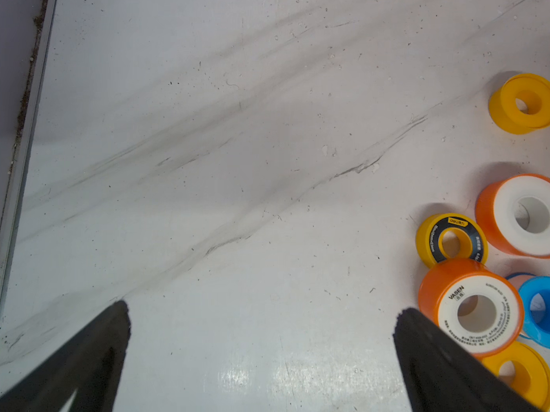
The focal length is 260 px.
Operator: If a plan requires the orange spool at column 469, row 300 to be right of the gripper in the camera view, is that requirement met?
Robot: Yes.
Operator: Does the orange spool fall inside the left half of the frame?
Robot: No.
